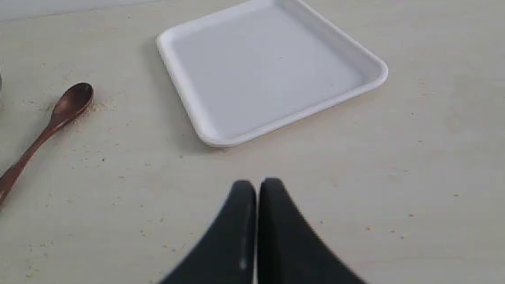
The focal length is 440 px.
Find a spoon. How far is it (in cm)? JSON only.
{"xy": [31, 152], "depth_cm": 41.9}
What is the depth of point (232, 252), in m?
0.080
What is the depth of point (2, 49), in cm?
64.5
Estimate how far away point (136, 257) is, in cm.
31.7
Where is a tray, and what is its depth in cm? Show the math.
Position in the image: (270, 64)
Opposite edges: (179, 96), (341, 31)
Apparent size = √((341 - 179)² + (96 - 31)²) = 175 px
Real size ≈ 19.7 cm
Distance = focal length · real size / apparent size = 440 · 19.7 / 175 = 49.5 cm
